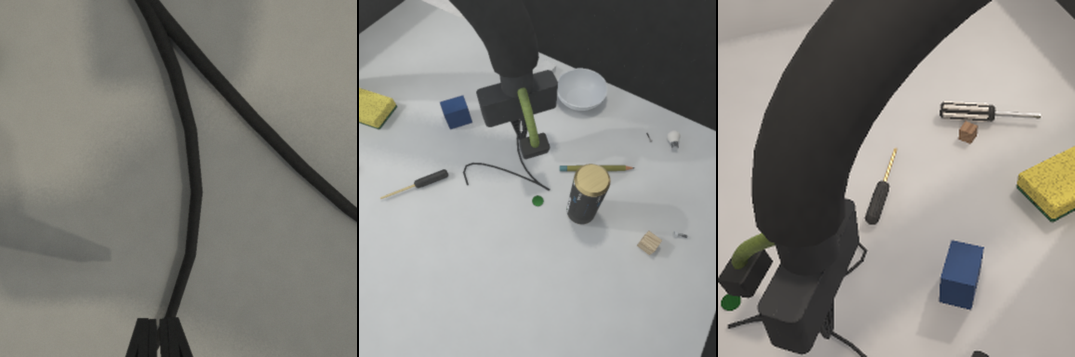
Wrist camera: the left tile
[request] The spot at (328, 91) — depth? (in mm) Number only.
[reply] 93
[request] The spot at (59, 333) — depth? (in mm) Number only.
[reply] 115
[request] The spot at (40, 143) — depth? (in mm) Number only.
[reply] 89
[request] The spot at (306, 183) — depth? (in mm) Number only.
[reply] 102
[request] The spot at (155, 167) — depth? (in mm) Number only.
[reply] 96
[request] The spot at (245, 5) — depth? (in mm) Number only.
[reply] 82
